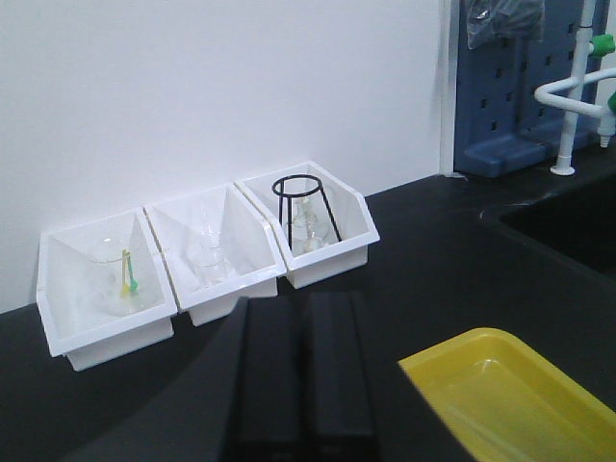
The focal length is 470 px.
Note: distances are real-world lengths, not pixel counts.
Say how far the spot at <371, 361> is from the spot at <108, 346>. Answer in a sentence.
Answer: The distance separating the spot at <371, 361> and the spot at <108, 346> is roughly 625 mm.
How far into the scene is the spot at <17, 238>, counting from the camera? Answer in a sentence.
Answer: The spot at <17, 238> appears at a camera distance of 744 mm.
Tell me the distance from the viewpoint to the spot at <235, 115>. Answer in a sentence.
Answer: The depth of the spot at <235, 115> is 819 mm.
